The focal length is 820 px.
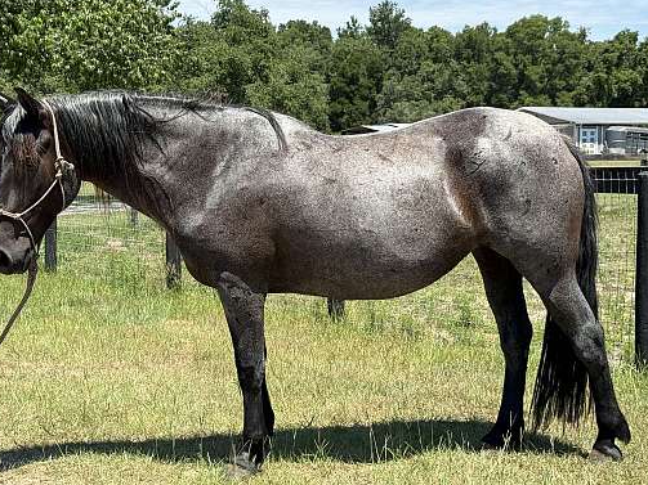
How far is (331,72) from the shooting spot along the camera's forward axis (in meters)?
75.5

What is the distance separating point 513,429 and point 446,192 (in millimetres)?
1441

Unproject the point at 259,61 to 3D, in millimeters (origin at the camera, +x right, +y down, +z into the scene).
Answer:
(-4118, -11610, 52954)

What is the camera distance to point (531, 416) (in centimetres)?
504

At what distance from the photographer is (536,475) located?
4173 mm

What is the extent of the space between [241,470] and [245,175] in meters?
1.53

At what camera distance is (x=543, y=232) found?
13.8 ft

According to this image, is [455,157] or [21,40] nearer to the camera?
[455,157]

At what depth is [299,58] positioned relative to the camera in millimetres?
64886

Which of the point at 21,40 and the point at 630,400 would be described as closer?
the point at 630,400

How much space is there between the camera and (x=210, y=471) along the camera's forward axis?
166 inches

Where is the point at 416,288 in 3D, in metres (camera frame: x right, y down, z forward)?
(0.50, 0.25, 4.46)

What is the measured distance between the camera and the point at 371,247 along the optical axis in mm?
4242

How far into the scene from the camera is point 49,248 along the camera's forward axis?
36.2 ft

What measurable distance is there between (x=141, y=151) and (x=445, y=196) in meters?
1.62

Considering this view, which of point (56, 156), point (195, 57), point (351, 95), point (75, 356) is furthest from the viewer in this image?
point (351, 95)

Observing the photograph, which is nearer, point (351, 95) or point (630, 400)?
point (630, 400)

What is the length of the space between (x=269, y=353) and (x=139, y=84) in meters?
13.9

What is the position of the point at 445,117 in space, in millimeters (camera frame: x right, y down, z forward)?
(660, -681, 4506)

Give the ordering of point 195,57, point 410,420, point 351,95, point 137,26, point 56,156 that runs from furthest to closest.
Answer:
point 351,95
point 195,57
point 137,26
point 410,420
point 56,156

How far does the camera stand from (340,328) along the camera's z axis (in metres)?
7.64

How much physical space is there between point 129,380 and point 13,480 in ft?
6.10

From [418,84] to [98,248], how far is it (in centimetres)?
6788
